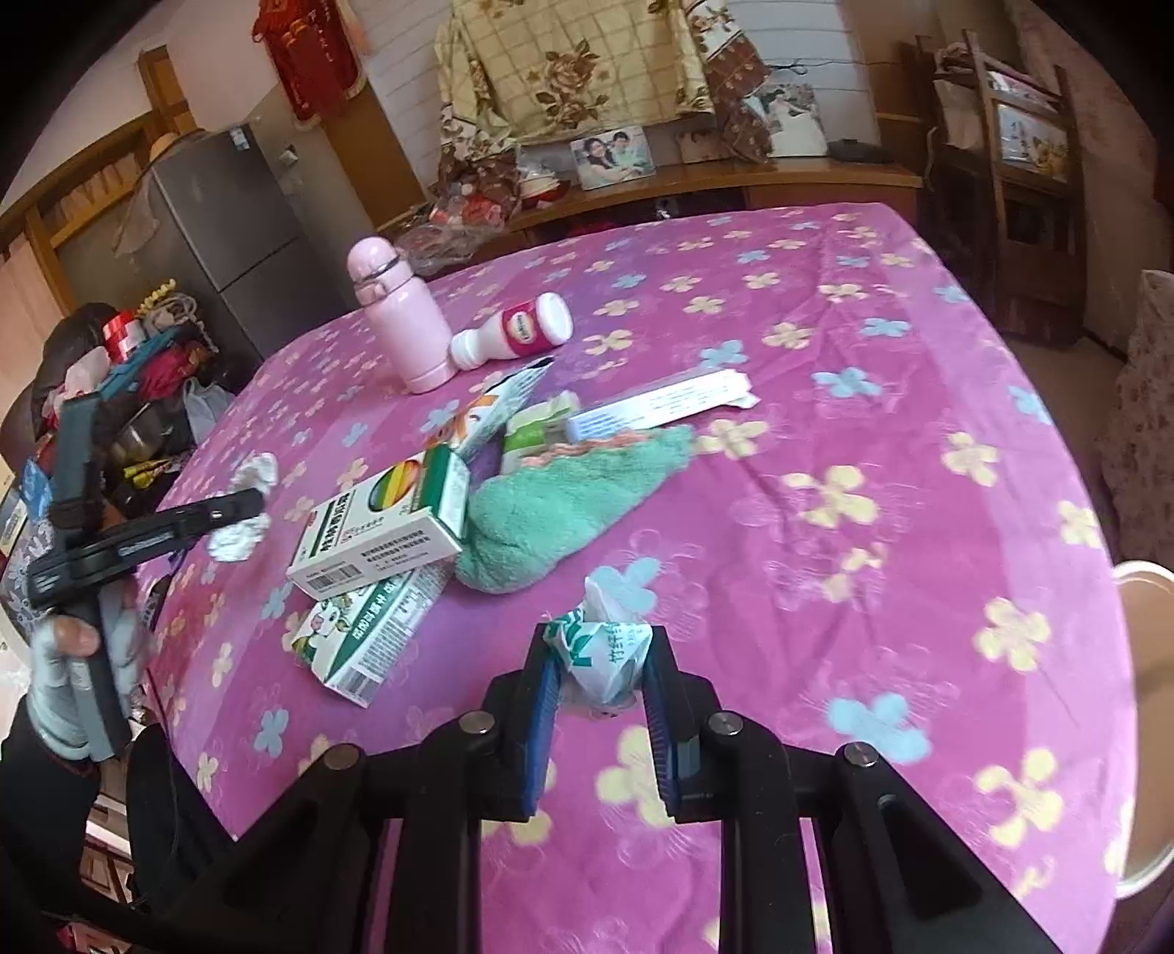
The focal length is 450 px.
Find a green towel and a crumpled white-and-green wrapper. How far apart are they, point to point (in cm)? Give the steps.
Green towel: at (566, 507), depth: about 20.6 cm
Crumpled white-and-green wrapper: at (606, 643), depth: about 10.5 cm
Gap in the image plane: about 3.8 cm
Depth gap = 20.6 - 10.5 = 10.1 cm
Total distance = sqrt(gap in the image plane^2 + depth gap^2) = sqrt(3.8^2 + 10.1^2) = 10.8 cm
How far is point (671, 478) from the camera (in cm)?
24.7
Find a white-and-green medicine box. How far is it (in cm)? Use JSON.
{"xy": [382, 525], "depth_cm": 18.8}
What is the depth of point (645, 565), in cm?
21.6
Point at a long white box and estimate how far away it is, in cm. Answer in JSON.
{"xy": [661, 404], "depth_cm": 23.0}
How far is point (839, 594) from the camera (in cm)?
17.4
